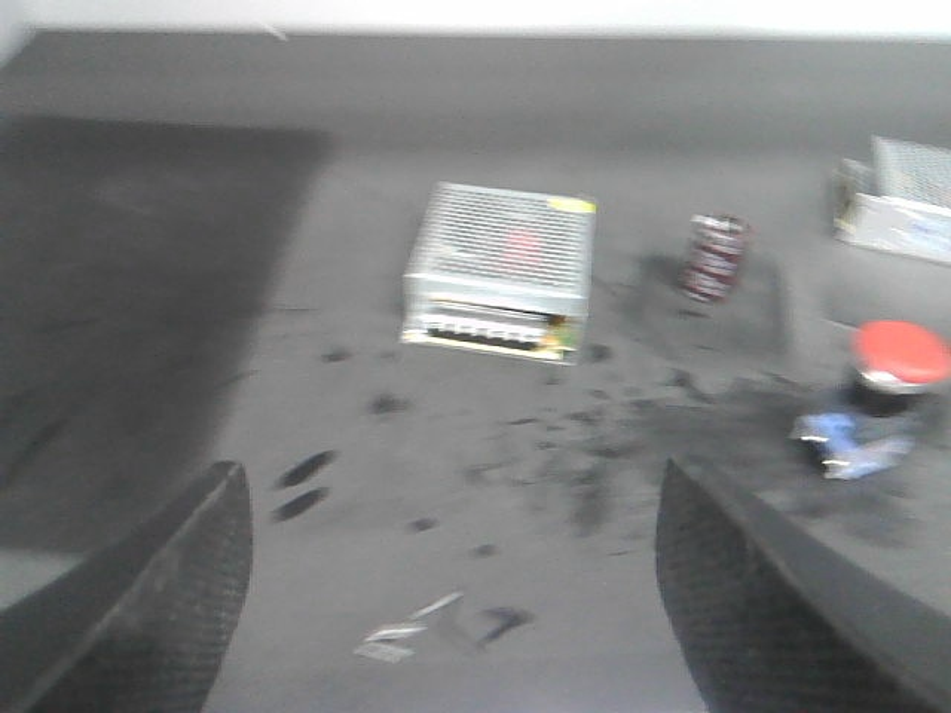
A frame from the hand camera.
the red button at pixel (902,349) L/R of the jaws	right
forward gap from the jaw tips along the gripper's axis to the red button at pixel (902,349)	20.7 cm
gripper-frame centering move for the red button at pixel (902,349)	right: 20.6 cm, down: 6.4 cm
